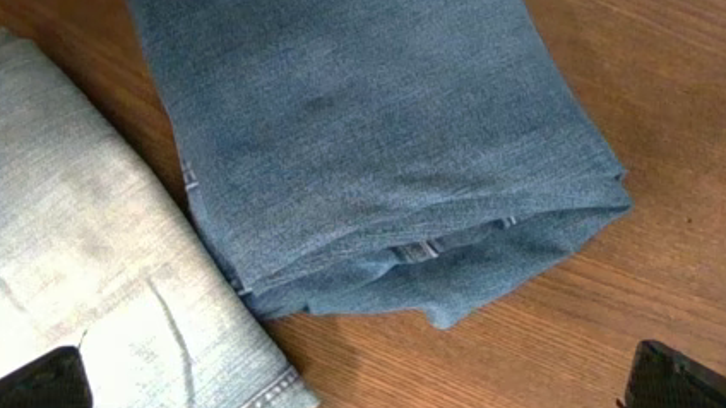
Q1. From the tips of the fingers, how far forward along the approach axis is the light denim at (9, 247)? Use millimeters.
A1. 148 mm

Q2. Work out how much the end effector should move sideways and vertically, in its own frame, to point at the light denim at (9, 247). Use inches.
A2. left 6.5 in and down 2.8 in

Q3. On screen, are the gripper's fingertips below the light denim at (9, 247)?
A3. yes

